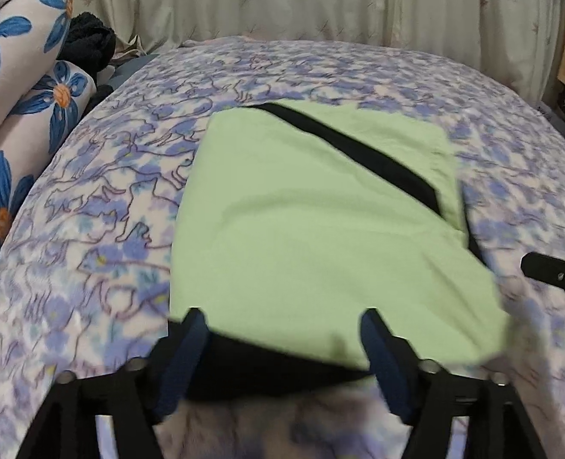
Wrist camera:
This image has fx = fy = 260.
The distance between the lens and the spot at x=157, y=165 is 33.1 cm.
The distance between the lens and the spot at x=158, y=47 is 84.4 cm.
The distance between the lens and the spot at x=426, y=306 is 16.5 cm.
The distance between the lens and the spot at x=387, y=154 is 26.3 cm.
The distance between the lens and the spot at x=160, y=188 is 30.5 cm.
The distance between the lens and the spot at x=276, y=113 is 30.1 cm.
